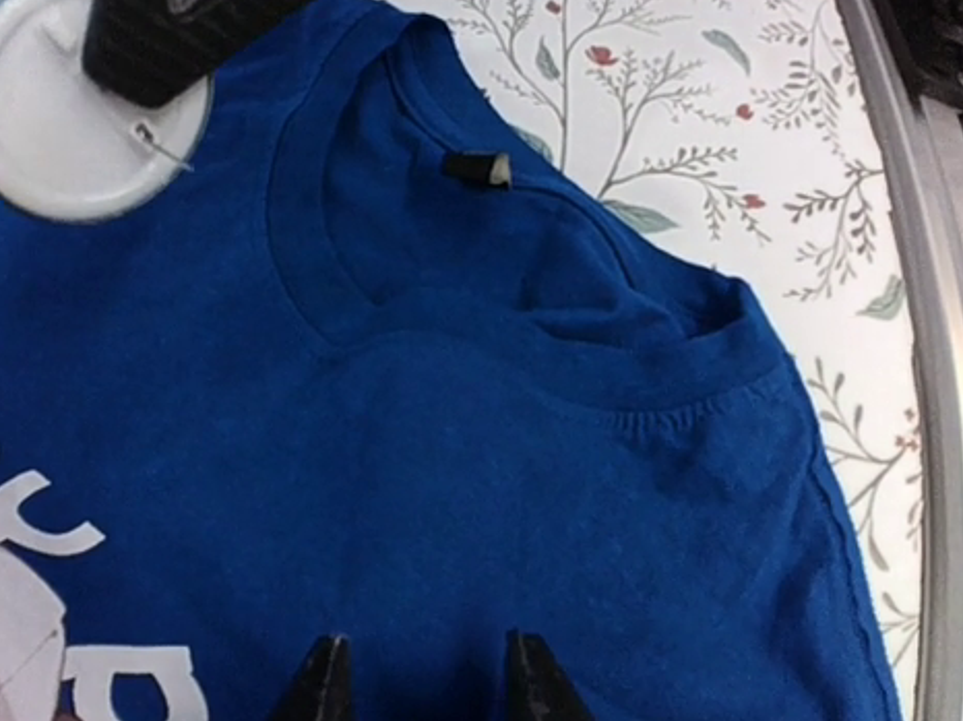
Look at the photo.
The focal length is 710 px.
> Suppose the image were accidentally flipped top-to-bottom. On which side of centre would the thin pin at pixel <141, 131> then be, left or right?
left
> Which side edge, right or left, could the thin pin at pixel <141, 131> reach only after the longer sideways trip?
right
